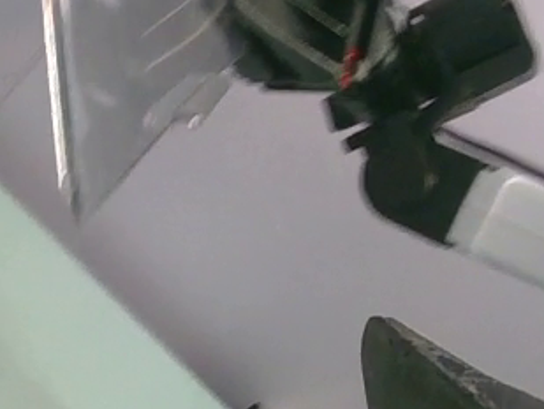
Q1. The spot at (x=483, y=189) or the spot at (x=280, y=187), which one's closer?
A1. spot at (x=483, y=189)

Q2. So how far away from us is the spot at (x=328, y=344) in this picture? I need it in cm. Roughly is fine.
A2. 80

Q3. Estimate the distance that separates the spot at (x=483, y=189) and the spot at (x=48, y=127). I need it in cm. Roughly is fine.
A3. 46

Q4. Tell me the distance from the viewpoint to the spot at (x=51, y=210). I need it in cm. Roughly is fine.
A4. 75

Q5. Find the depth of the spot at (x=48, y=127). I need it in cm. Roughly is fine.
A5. 74

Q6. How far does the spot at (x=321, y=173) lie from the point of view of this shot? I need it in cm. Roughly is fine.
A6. 75

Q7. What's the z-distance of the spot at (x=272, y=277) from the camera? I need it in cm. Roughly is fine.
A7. 79

